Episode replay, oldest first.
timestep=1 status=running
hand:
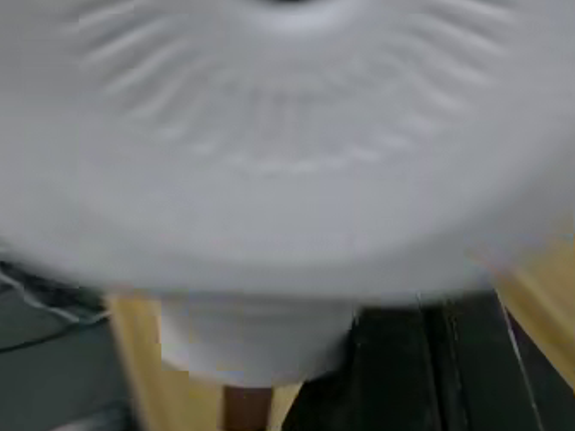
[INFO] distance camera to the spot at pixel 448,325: 6.9 centimetres
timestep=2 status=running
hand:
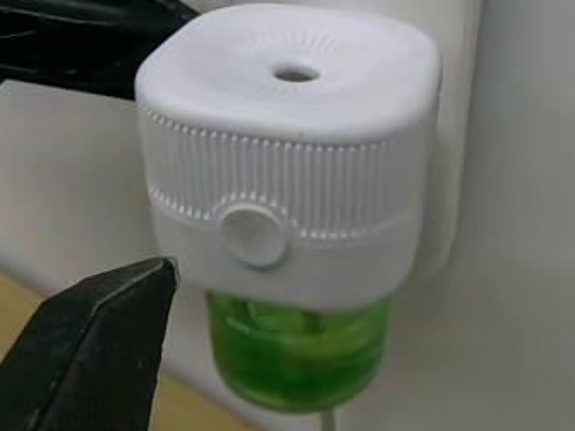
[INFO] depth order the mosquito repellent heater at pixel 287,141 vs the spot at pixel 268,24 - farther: The spot at pixel 268,24
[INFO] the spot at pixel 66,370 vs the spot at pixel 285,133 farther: The spot at pixel 285,133
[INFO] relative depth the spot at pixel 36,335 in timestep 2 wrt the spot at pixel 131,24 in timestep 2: -7.8 centimetres
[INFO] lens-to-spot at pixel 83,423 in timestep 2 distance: 7.1 centimetres
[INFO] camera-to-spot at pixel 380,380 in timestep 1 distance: 6.5 centimetres
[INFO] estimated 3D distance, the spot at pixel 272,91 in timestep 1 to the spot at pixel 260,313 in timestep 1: 2.1 centimetres
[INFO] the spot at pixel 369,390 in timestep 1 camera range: 6.4 centimetres
